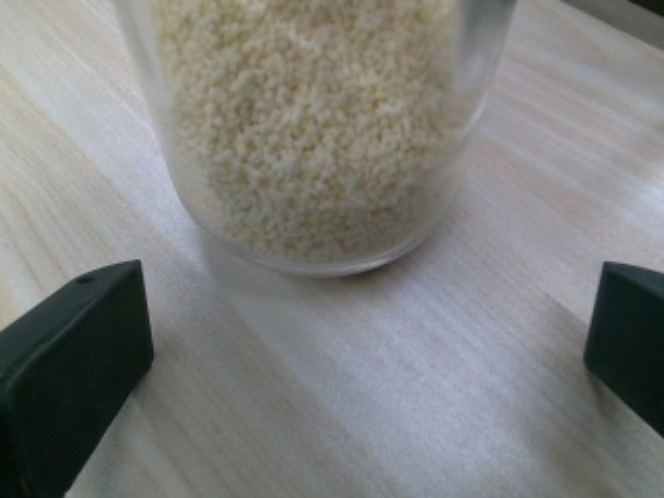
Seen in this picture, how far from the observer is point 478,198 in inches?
6.01

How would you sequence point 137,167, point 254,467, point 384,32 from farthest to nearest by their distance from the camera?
point 137,167, point 254,467, point 384,32

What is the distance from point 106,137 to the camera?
16.2 centimetres

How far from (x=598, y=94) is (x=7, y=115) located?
22.5 centimetres

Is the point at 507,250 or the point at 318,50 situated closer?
the point at 318,50

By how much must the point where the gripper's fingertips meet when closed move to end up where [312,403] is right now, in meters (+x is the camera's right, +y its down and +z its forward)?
(-0.013, 0.035, 0.009)

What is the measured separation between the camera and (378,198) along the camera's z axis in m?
0.10

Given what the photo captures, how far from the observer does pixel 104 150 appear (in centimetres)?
15.9

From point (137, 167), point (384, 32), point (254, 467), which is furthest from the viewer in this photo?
point (137, 167)

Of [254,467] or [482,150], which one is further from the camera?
[482,150]

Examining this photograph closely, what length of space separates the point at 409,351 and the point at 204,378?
0.06 m

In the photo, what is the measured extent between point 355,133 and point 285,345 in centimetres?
6.6

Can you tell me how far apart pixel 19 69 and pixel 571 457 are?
23.3 centimetres

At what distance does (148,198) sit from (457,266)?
104mm

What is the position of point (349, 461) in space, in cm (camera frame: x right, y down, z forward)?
(0.5, 5.4, 11.5)

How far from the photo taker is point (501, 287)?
0.453 ft

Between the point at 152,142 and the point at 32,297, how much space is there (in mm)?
65

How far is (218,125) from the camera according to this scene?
0.306 ft

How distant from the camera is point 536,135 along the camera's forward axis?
0.17 meters

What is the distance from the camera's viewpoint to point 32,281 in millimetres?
136

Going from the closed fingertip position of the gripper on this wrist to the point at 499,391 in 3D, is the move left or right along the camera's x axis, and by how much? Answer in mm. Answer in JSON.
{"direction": "right", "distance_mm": 38}

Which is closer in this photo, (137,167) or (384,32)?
(384,32)

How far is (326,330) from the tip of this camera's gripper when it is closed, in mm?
27

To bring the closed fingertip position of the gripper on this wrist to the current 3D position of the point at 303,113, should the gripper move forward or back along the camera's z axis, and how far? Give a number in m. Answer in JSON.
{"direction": "back", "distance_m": 0.024}

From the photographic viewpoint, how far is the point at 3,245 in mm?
141

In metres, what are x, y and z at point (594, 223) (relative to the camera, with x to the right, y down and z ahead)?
(0.086, -0.009, 0.149)

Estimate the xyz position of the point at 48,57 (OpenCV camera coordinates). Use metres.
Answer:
(-0.115, -0.078, 0.180)
